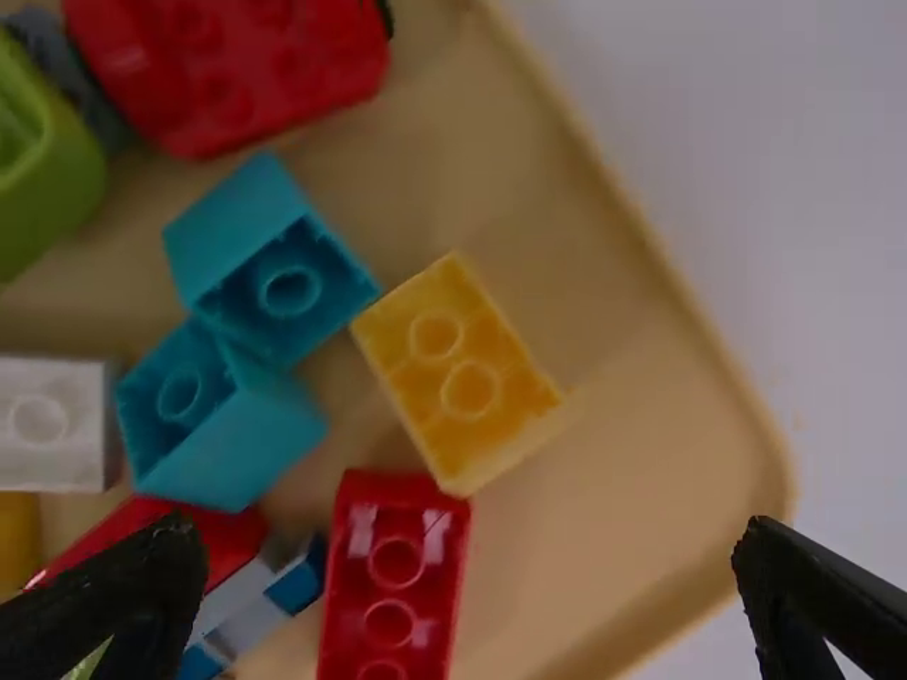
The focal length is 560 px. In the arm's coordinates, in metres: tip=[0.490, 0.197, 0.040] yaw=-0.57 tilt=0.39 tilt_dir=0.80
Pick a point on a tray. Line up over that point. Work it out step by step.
Tray: at (603, 541)
Where the gripper would land: (459, 500)
Error right in the picture ≈ 0.043 m
Error up in the picture ≈ -0.027 m
Picture right, in the arm's axes = (cos(yaw), sin(yaw)) = (cos(-0.57), sin(-0.57)) = (0.842, -0.540)
Picture up, in the arm's axes = (-sin(yaw), cos(yaw)) = (0.540, 0.842)
Move = error right × picture right + error up × picture up = 0.043 × (0.842, -0.540) + (-0.027) × (0.540, 0.842) = (0.022, -0.046) m
New position = tip + move = (0.490, 0.197) + (0.022, -0.046) = (0.512, 0.151) m
Length of the move = √(0.022² + (-0.046)²) = 0.051 m
Lined up before moving (within 0.02 m)? 0.051 ≥ 0.02, so no
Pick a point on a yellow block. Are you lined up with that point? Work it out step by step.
Yellow block: at (474, 400)
Where the gripper would land: (459, 500)
Error right in the picture ≈ 0.004 m
Error up in the picture ≈ 0.020 m
Picture right, in the arm's axes = (cos(yaw), sin(yaw)) = (cos(-0.57), sin(-0.57)) = (0.842, -0.540)
Picture up, in the arm's axes = (-sin(yaw), cos(yaw)) = (0.540, 0.842)
Move = error right × picture right + error up × picture up = 0.004 × (0.842, -0.540) + 0.020 × (0.540, 0.842) = (0.014, 0.015) m
New position = tip + move = (0.490, 0.197) + (0.014, 0.015) = (0.504, 0.212) m
Length of the move = √(0.014² + 0.015²) = 0.021 m
Lined up (within 0.02 m)? 0.021 ≥ 0.02, so no
